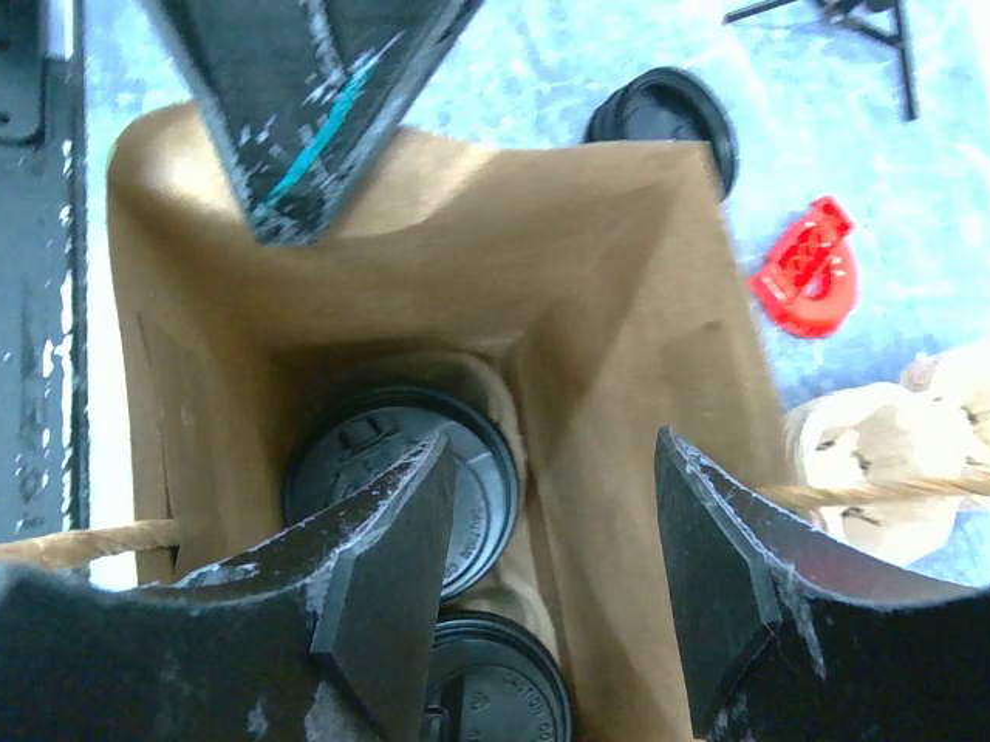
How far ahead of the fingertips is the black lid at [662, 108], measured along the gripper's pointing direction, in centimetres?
31.6 centimetres
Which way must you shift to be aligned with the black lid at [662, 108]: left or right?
right
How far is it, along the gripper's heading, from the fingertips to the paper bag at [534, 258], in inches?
2.4 inches
